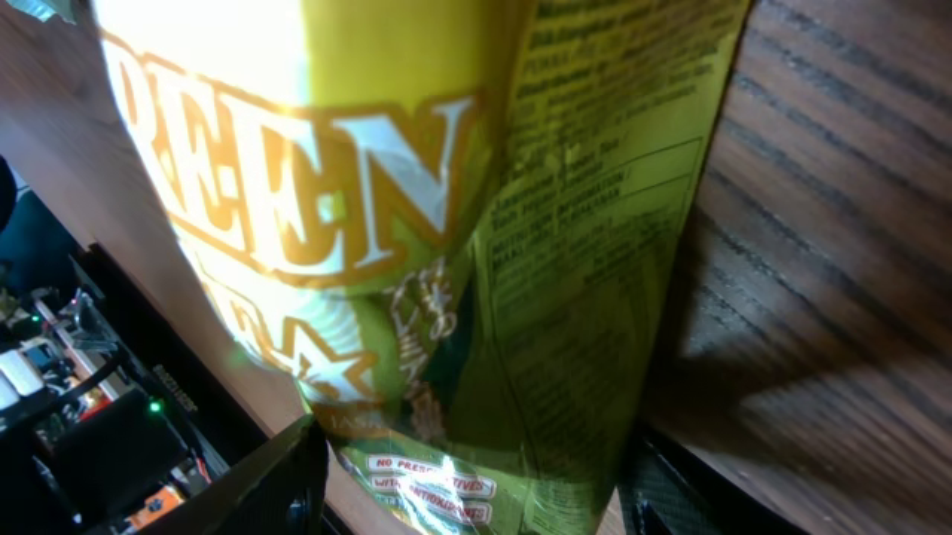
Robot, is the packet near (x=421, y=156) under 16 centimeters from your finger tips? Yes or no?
yes
